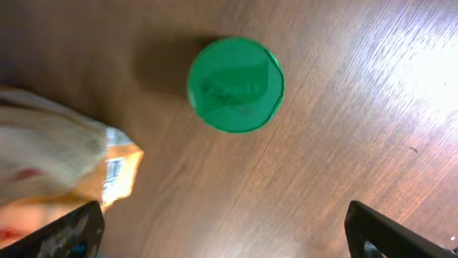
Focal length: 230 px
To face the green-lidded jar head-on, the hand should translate 0.5 cm to the right and 3.2 cm up.
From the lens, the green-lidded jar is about 15.7 cm away.
